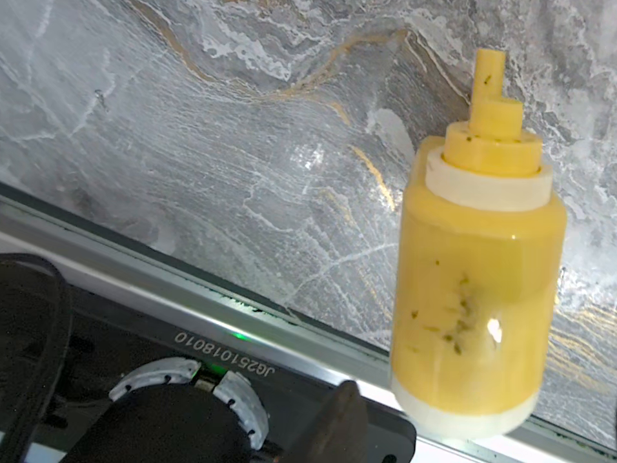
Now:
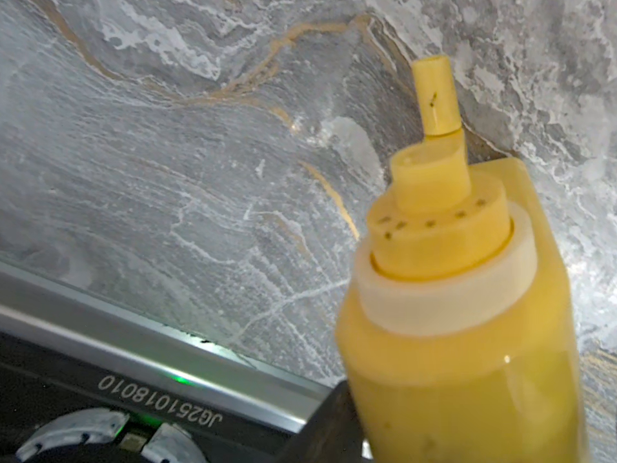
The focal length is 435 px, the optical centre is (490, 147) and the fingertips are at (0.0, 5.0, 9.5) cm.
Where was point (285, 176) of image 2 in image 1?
[337, 157]
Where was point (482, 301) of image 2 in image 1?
[518, 199]
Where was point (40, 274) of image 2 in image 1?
[133, 244]
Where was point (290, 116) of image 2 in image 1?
[342, 108]
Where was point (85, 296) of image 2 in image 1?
[168, 262]
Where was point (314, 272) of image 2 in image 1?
[357, 238]
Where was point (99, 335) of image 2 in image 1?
[175, 299]
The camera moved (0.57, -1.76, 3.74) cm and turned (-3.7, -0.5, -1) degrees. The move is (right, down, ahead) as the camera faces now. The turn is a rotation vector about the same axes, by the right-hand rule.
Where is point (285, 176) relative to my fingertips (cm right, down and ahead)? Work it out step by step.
In image 1: (337, 157)
Lens distortion: small
With the camera's turn undone = (337, 157) rotated by (3.7, 0.5, 1) degrees = (341, 126)
Disparity in x = 341 - 285 = 56 px
Pixels from centre = 341 - 490 = -149 px
Depth = (focal length * move right - pixels from centre * move ahead) / disparity = (435 * 0.57 - (-149) * 3.74) / 56 = (247.95 - (-557.26)) / 56 = 805.21 / 56 = 14.4 cm
Right of the camera = (x - centre x) * depth / focal length = (285 - 490) * 14.4 / 435 = -6.8 cm
Down from the camera = (y - centre y) * depth / focal length = (176 - 147) * 14.4 / 435 = 1.0 cm
From the fingertips = (right, down, depth) - fingertips = (-6.8, 1.0, 14.4) - (0.0, 5.0, 9.5) = (-6.8, -4.0, 4.9) cm
Would closing now pinch that exact spot? no
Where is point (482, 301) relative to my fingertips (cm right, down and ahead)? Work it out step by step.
In image 1: (518, 199)
Lens distortion: small
With the camera's turn undone = (518, 199) rotated by (3.7, 0.5, 1) degrees = (521, 171)
Disparity in y = 171 - 301 = -130 px
Pixels from centre = 171 - 147 = 24 px
Depth = (focal length * move down - pixels from centre * move ahead) / disparity = (435 * (-1.76) - 24 * 3.74) / (-130) = (-765.6 - 89.76) / (-130) = -855.36 / (-130) = 6.6 cm
Right of the camera = (x - centre x) * depth / focal length = (482 - 490) * 6.6 / 435 = -0.1 cm
Down from the camera = (y - centre y) * depth / focal length = (301 - 147) * 6.6 / 435 = 2.3 cm
From the fingertips = (right, down, depth) - fingertips = (-0.1, 2.3, 6.6) - (0.0, 5.0, 9.5) = (-0.1, -2.7, -2.9) cm
Would closing now pinch that exact spot? no
